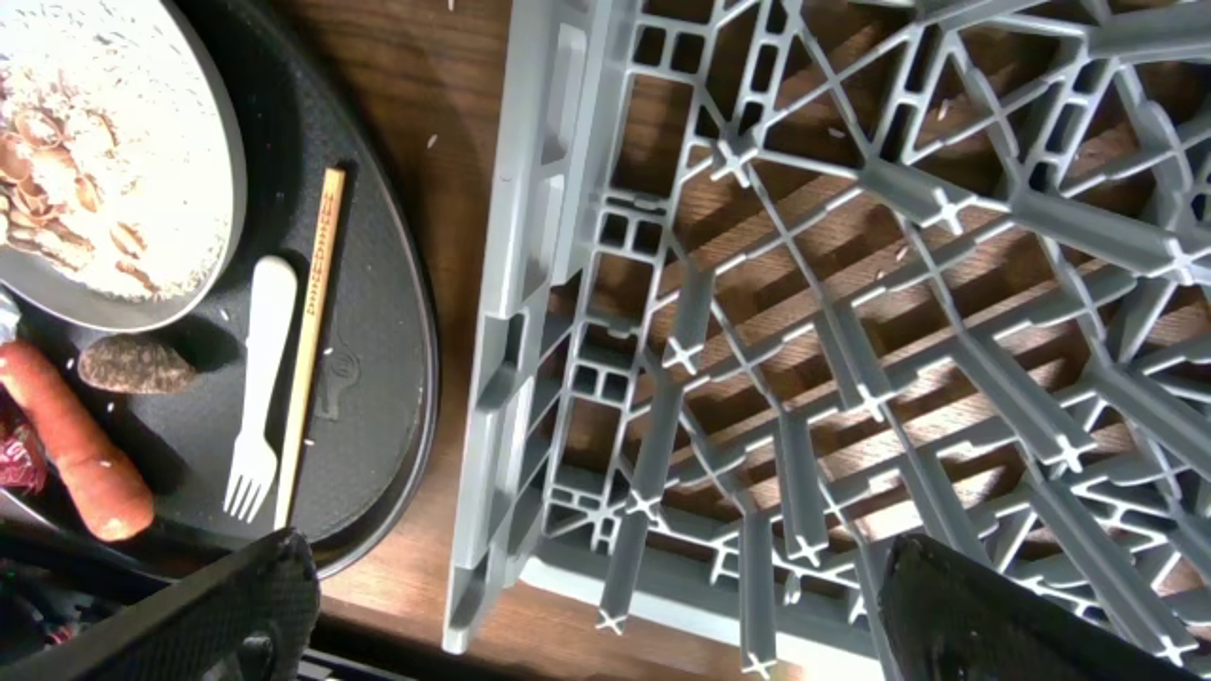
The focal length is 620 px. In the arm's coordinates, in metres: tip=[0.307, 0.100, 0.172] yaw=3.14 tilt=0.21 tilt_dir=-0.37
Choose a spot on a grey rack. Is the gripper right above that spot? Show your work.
Grey rack: at (561, 523)
Spot straight below the gripper: (662, 352)
Gap right in the image ≈ -0.055 m
Gap up in the image ≈ -0.129 m
Image right, in the arm's axes = (cos(yaw), sin(yaw)) = (cos(3.14), sin(3.14)) = (-1.000, 0.002)
Image up, in the arm's axes = (-sin(yaw), cos(yaw)) = (-0.002, -1.000)
Move = gap right × image right + gap up × image up = -0.055 × (-1.000, 0.002) + (-0.129) × (-0.002, -1.000) = (0.055, 0.129) m
Goal = tip + move = (0.307, 0.100) + (0.055, 0.129) = (0.362, 0.229) m
Length of the move = √(0.055² + 0.129²) = 0.140 m
Lined up (within 0.02 m)? 0.140 ≥ 0.02, so no
